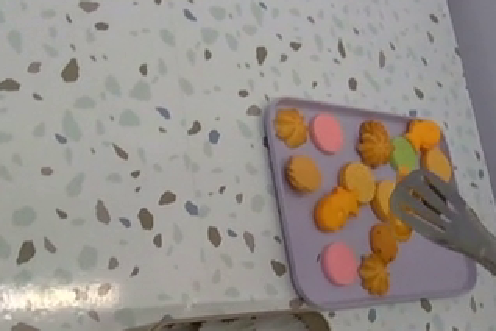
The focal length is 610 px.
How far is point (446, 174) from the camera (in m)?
0.753
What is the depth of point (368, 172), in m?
0.666
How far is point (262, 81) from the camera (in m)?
0.631
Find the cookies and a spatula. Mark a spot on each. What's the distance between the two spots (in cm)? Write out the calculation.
Cookies: at (357, 181), depth ≈ 65.3 cm
Spatula: at (431, 211), depth ≈ 46.0 cm
Gap in the image plane ≈ 4.2 cm
Depth gap = 65.3 − 46.0 = 19.3 cm
Straight-line distance = √(gap in the image plane² + depth gap²) = √(4.2² + 19.3²) = 19.8 cm
